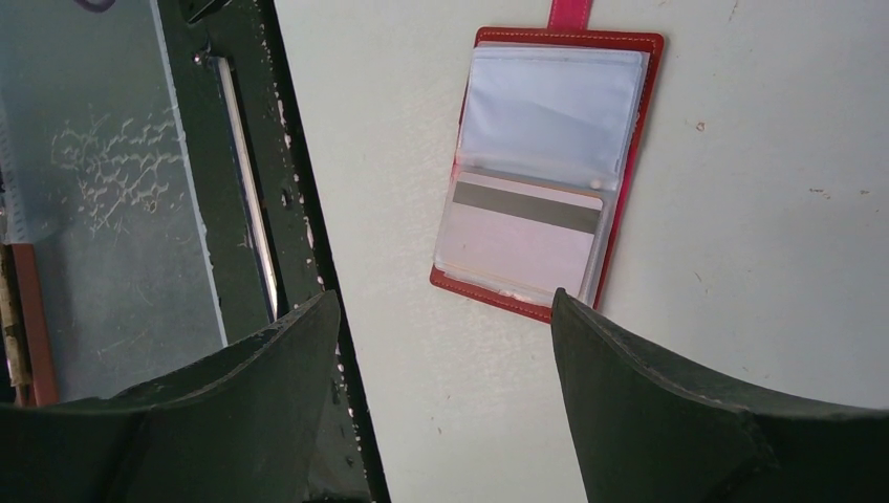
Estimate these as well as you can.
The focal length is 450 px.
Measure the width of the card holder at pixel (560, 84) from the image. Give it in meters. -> 0.100 meters.
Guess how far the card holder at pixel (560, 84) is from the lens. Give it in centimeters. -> 24.0 centimeters.
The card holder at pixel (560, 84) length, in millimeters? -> 157 millimeters.
